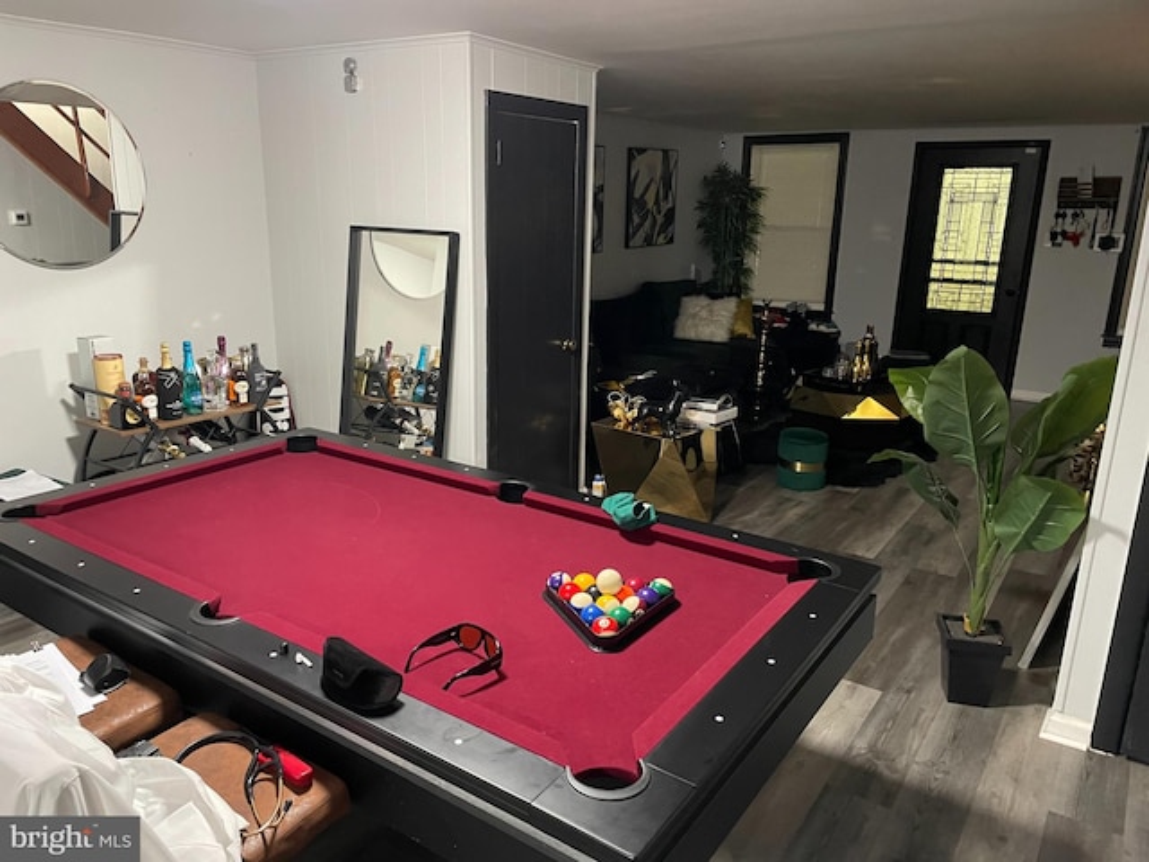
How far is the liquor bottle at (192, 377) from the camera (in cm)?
389.5
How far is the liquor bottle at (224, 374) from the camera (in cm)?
404.3
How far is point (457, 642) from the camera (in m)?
1.60
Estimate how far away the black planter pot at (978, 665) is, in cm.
285.5
